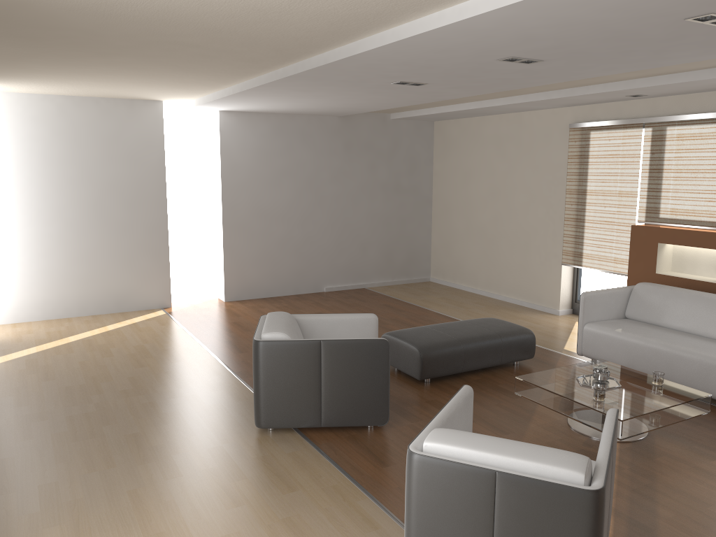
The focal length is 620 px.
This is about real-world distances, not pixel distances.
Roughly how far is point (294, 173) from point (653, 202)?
4.54m

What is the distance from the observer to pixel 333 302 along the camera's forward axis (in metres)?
8.36

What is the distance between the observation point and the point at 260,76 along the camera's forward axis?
5531mm

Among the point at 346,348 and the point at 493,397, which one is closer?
the point at 346,348

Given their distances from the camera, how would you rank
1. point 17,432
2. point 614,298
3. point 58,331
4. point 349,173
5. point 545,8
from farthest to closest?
1. point 349,173
2. point 58,331
3. point 614,298
4. point 17,432
5. point 545,8

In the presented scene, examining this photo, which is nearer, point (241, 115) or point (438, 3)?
point (438, 3)

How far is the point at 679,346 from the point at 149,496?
4083 millimetres

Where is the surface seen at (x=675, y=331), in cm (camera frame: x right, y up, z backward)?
(281, -56, -547)

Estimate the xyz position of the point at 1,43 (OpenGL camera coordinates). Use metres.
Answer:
(-2.39, 1.51, -4.15)

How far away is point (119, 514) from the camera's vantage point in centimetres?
321

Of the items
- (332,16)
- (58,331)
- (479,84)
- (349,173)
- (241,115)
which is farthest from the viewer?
(349,173)

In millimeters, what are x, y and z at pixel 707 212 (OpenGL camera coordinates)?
(3344, 531, -5925)

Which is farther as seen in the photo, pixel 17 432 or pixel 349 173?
pixel 349 173

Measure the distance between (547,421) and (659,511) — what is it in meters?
1.20

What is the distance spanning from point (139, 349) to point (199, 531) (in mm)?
3386

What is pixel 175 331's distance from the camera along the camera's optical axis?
6815mm

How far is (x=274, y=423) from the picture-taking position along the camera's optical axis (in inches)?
163

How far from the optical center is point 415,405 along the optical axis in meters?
4.72

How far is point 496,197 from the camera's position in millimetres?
8501

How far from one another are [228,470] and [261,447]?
0.34 m

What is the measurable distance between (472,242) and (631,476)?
562 cm

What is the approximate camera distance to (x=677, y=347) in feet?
16.2

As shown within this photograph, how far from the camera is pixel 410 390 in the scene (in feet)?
16.5
